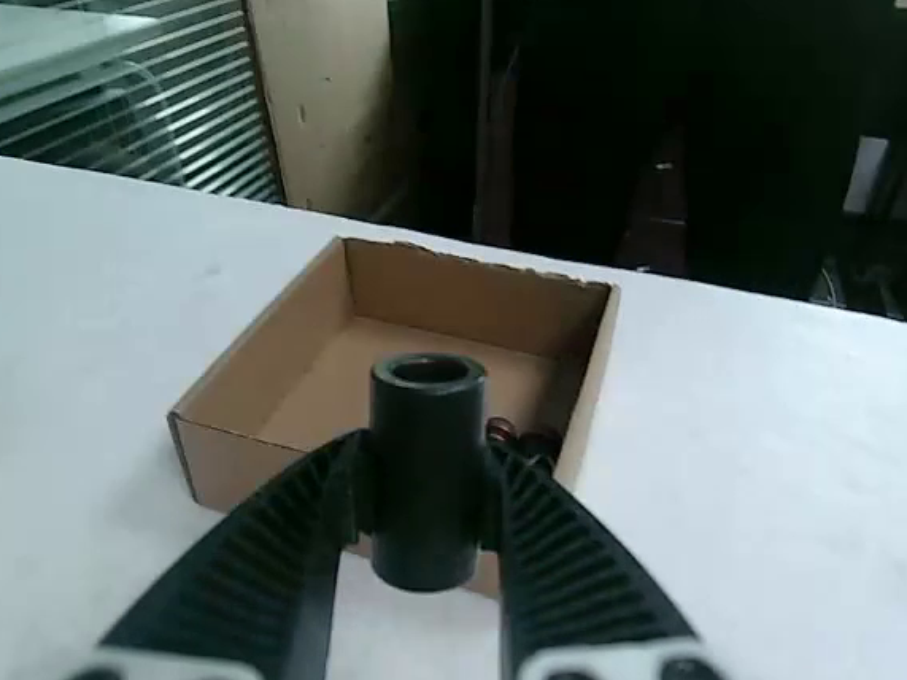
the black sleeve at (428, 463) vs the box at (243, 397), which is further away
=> The box
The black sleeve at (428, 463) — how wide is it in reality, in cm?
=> 2.3 cm
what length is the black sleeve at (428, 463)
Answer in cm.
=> 4.5 cm
